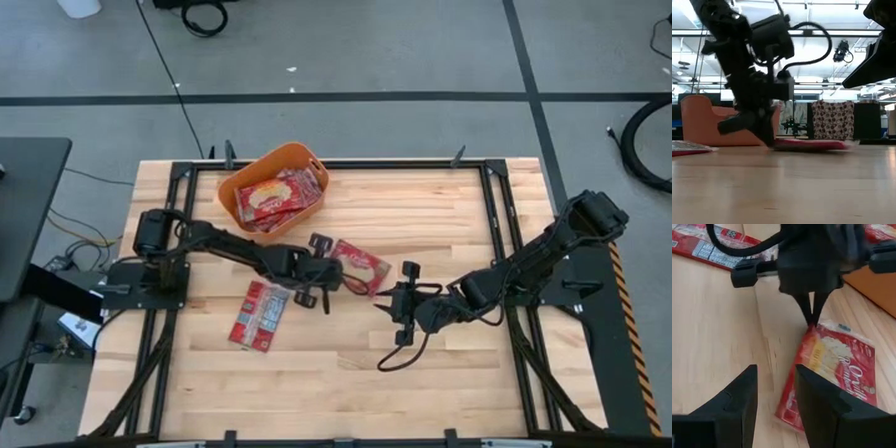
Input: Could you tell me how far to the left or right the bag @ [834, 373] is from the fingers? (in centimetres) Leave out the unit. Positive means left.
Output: -7.8
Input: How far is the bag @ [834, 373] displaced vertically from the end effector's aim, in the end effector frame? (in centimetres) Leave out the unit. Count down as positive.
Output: +6.8
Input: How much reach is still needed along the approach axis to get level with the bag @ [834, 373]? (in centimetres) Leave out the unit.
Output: 11.2
